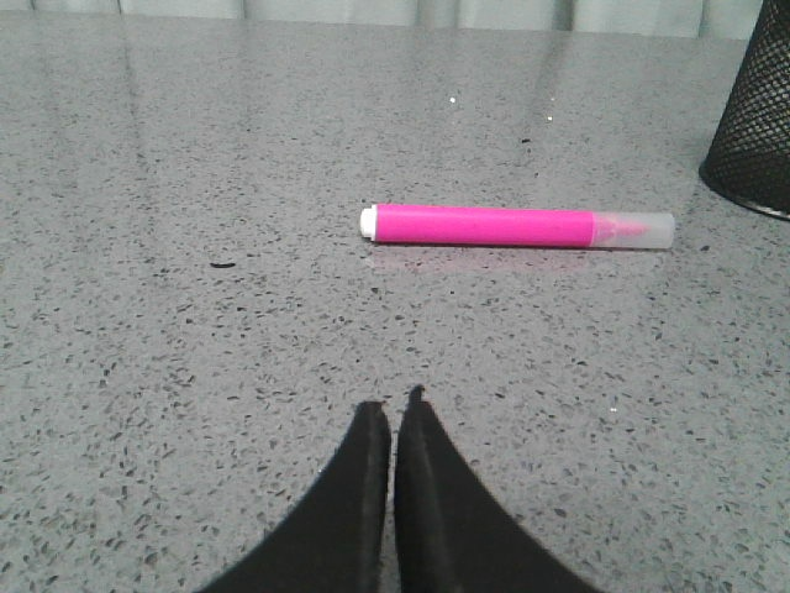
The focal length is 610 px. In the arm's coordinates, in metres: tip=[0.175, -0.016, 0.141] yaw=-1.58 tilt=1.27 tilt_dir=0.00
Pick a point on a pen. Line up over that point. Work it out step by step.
Pen: pixel (519, 227)
Where the gripper would land: (391, 562)
Offset right in the picture ≈ 0.053 m
Offset up in the picture ≈ 0.138 m
Picture right, in the arm's axes = (cos(yaw), sin(yaw)) = (cos(-1.58), sin(-1.58)) = (-0.009, -1.000)
Picture up, in the arm's axes = (-sin(yaw), cos(yaw)) = (1.000, -0.009)
Move = offset right * picture right + offset up * picture up = 0.053 * (-0.009, -1.000) + 0.138 * (1.000, -0.009) = (0.138, -0.054) m
New position = tip + move = (0.175, -0.016) + (0.138, -0.054) = (0.313, -0.070) m
Distance to move = sqrt(0.138^2 + (-0.054)^2) = 0.148 m
Lined up to begin with (within 0.02 m)? 0.148 >= 0.02, so no
